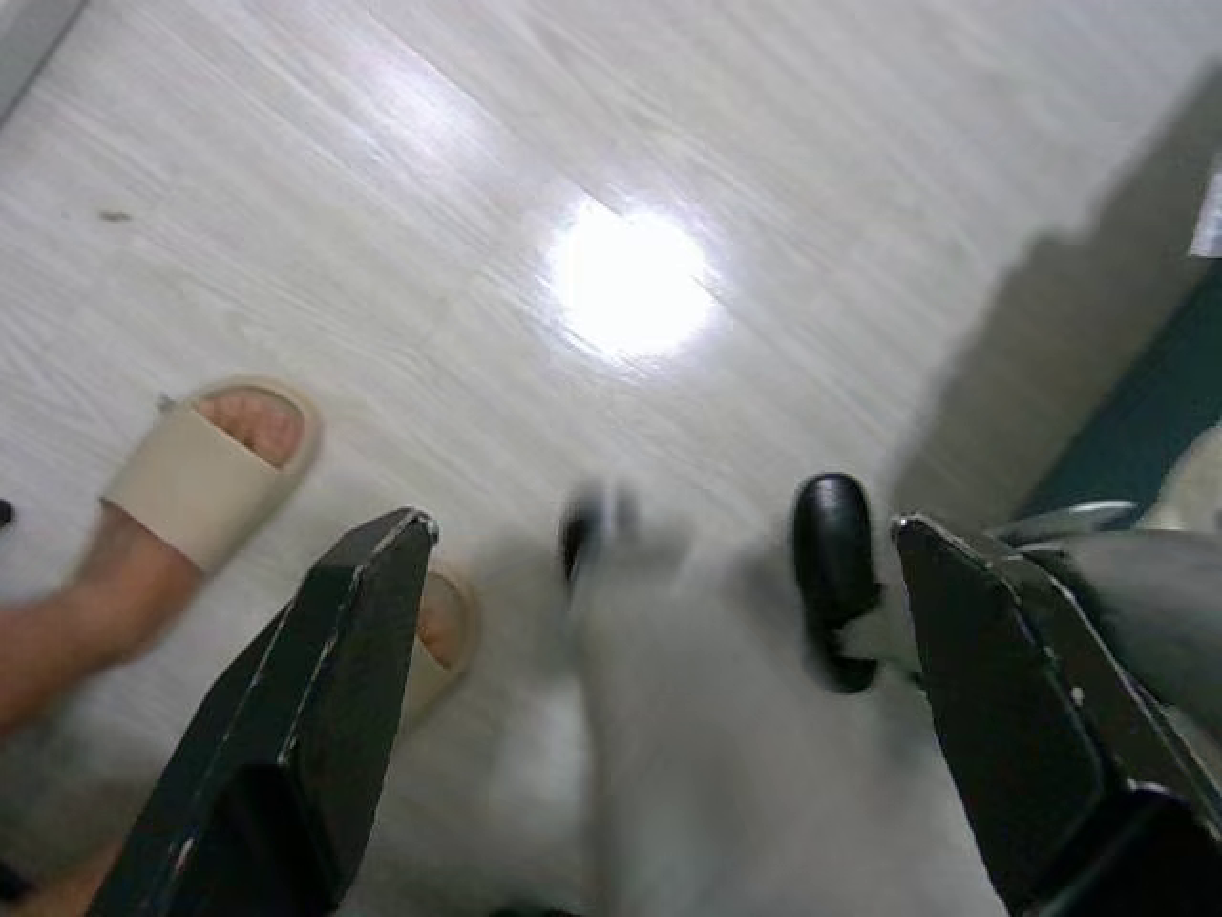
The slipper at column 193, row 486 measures ten centimetres across.
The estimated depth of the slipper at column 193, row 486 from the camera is fifty-five centimetres.
